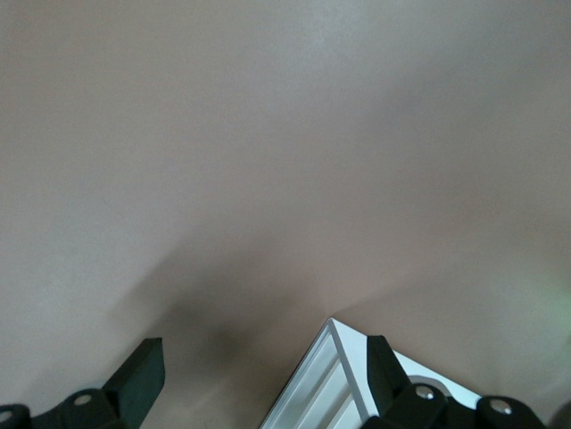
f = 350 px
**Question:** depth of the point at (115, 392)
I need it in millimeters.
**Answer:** 113 millimetres

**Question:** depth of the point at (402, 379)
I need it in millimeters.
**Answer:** 115 millimetres

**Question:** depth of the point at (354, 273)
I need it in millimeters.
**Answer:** 510 millimetres

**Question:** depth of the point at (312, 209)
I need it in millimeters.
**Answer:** 485 millimetres

